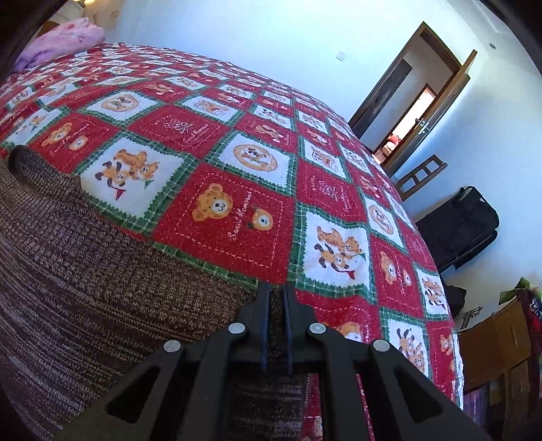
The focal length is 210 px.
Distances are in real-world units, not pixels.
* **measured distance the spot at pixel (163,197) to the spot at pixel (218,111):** 18 centimeters
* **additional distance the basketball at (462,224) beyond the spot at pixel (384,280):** basketball not found
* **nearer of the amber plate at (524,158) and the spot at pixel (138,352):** amber plate not found
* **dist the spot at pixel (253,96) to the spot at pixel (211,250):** 38 centimeters
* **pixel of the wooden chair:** (420,176)
